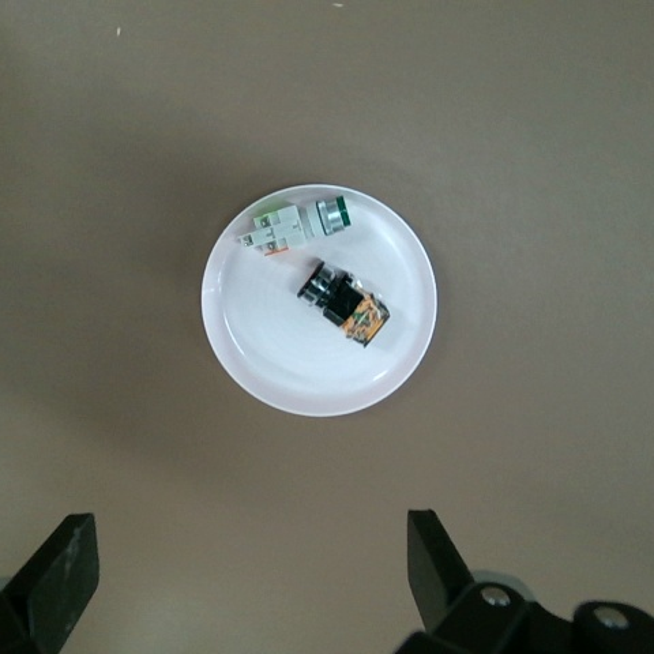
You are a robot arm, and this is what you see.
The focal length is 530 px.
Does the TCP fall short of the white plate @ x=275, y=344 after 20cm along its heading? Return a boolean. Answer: true
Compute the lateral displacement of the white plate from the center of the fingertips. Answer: 0.5cm to the right
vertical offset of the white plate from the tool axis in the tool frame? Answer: 1.5cm up
